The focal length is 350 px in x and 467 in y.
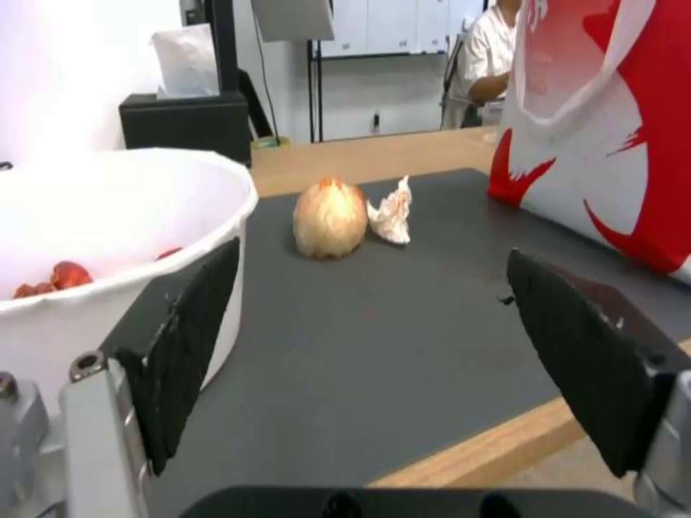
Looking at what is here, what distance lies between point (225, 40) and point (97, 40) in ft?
0.855

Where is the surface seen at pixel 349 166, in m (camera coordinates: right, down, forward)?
(0.008, -0.130, 0.643)

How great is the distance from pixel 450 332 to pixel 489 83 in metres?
2.026

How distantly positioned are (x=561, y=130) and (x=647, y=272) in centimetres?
14.4

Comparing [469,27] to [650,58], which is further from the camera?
[469,27]

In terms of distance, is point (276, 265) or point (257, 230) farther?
point (257, 230)

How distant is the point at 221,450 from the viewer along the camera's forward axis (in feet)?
0.694

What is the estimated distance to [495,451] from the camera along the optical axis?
213mm

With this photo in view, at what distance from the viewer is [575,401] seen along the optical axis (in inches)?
3.64

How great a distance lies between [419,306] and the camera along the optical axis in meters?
0.320

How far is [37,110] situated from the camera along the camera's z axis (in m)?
0.600

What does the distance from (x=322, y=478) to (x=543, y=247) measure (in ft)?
1.114

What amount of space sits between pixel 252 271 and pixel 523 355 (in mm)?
257

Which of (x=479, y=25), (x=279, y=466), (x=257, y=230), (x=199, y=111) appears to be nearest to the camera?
(x=279, y=466)

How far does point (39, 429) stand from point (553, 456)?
267 mm

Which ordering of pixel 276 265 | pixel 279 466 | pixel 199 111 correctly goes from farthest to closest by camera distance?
pixel 199 111, pixel 276 265, pixel 279 466

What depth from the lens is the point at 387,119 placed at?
3.369 meters

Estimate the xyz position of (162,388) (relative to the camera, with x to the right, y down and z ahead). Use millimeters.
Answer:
(-43, 22, 81)

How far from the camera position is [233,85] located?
0.820 m

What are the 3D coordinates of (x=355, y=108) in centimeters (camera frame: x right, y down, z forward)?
(10.1, -104.4, 319.7)

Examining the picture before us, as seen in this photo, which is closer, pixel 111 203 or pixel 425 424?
pixel 425 424

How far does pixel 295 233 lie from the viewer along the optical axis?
37.8 cm

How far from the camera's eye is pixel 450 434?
22.1cm
